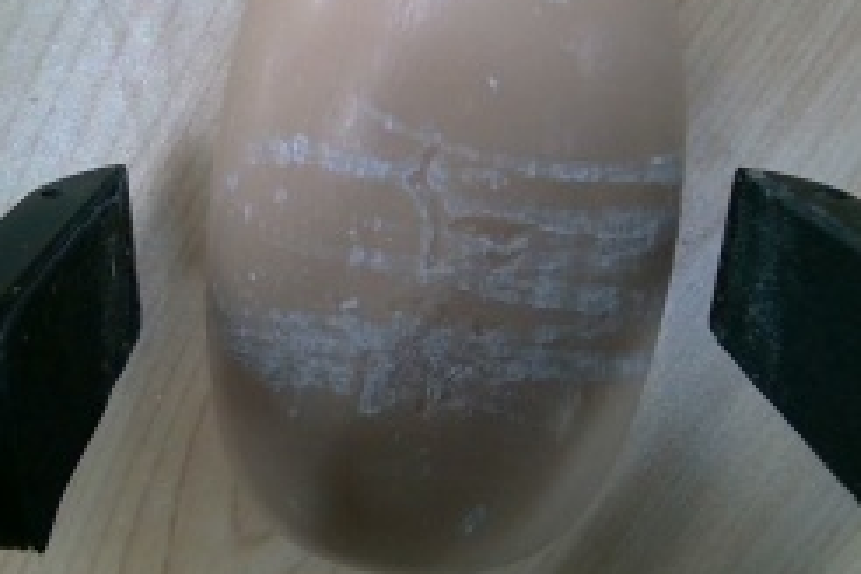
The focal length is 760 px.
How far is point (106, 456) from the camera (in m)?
0.122
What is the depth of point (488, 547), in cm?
9.6
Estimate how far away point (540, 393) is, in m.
0.089
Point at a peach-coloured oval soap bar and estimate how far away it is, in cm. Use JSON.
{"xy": [449, 145], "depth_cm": 8.2}
